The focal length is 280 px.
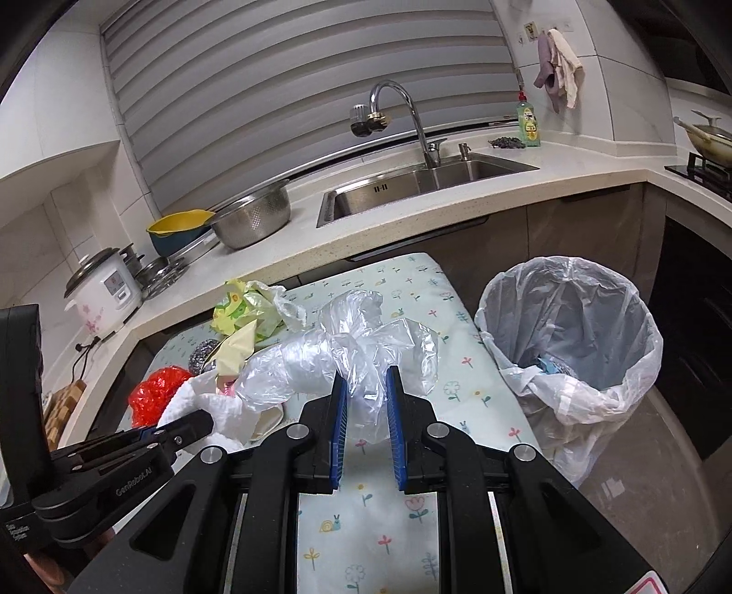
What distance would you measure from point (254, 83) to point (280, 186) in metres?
0.550

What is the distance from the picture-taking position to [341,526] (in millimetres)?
180

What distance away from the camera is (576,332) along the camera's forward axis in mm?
385

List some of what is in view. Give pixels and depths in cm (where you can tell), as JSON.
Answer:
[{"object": "lined trash bin", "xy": [571, 347], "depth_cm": 40.3}, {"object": "tap", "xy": [417, 122], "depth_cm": 76.9}, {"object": "pan", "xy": [708, 136]}, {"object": "clear plastic bag", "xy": [361, 352]}]

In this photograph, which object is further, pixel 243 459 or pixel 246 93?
pixel 246 93

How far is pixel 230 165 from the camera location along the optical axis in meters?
0.916

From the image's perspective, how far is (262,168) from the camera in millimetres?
948

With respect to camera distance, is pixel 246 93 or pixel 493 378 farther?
pixel 246 93

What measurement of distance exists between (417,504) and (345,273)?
425 mm

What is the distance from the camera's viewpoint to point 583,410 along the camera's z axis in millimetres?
179

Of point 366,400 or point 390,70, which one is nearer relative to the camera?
point 366,400

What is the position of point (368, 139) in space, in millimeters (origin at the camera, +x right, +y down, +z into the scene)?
(4, -634, 937)

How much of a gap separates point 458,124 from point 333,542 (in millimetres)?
1244

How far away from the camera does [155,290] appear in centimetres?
73.1

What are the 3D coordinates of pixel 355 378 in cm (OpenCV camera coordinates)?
(-0.5, 3.0, 11.7)

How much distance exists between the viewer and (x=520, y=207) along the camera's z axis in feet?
1.673

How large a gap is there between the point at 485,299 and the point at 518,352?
0.186 metres

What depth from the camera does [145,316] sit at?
0.593 metres
